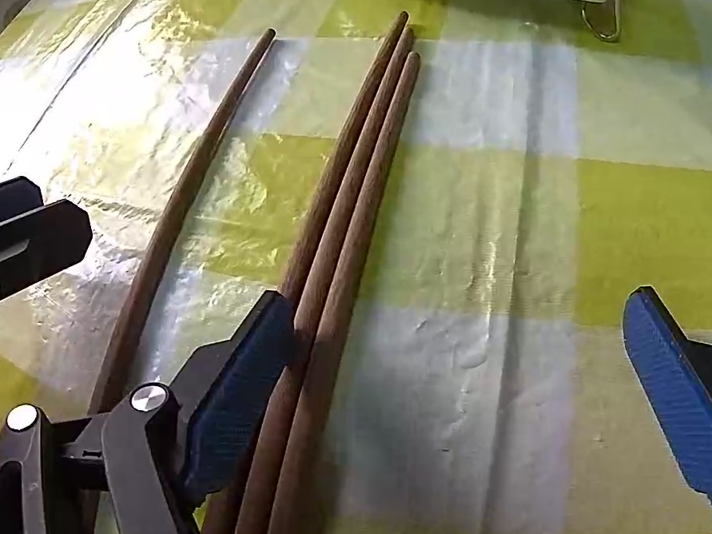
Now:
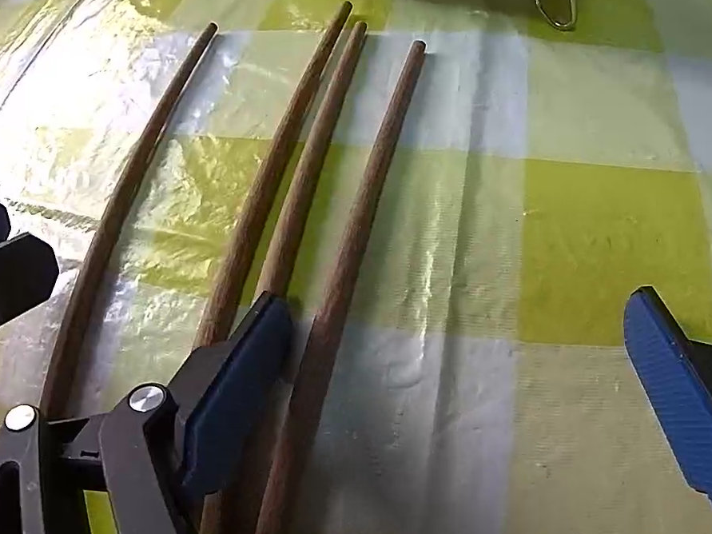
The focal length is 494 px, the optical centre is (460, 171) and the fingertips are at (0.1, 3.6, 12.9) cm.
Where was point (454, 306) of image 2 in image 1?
[517, 291]
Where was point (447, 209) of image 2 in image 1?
[507, 204]
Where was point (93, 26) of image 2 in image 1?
[145, 30]
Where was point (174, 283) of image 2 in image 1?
[240, 271]
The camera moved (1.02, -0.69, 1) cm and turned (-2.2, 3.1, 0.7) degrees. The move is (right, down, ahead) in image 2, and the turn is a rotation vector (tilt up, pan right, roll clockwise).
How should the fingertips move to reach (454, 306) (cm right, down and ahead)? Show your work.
Match in image 1: (517, 291)
Lens distortion: small
With the camera's turn undone = (517, 291) rotated by (2.2, -3.1, -0.7) degrees = (491, 270)
Disparity in x = 491 - 454 = 37 px
Pixels from centre = 491 - 460 = 31 px
Depth = (focal length * move right - pixels from centre * move ahead) / disparity = (494 * 1.02 - 31 * 1) / 37 = (503.88 - 31) / 37 = 472.88 / 37 = 12.8 cm
Right of the camera = (x - centre x) * depth / focal length = (454 - 460) * 12.8 / 494 = -0.2 cm
Down from the camera = (y - centre y) * depth / focal length = (306 - 171) * 12.8 / 494 = 3.5 cm
Offset = (right, down, depth) - fingertips = (-0.2, 3.5, 12.8) - (0.1, 3.6, 12.9) = (-0.3, -0.1, -0.1) cm
Between the fingers? yes
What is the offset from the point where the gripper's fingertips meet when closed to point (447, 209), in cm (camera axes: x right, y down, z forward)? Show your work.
Match in image 1: (507, 204)
Lens distortion: small
With the camera's turn undone = (507, 204) rotated by (2.2, -3.1, -0.7) degrees = (480, 184)
Disparity in x = 480 - 447 = 33 px
Pixels from centre = 480 - 460 = 20 px
Depth = (focal length * move right - pixels from centre * move ahead) / disparity = (494 * 1.02 - 20 * 1) / 33 = (503.88 - 20) / 33 = 483.88 / 33 = 14.7 cm
Right of the camera = (x - centre x) * depth / focal length = (447 - 460) * 14.7 / 494 = -0.4 cm
Down from the camera = (y - centre y) * depth / focal length = (209 - 171) * 14.7 / 494 = 1.1 cm
Offset = (right, down, depth) - fingertips = (-0.4, 1.1, 14.7) - (0.1, 3.6, 12.9) = (-0.5, -2.5, 1.8) cm
Between the fingers? no
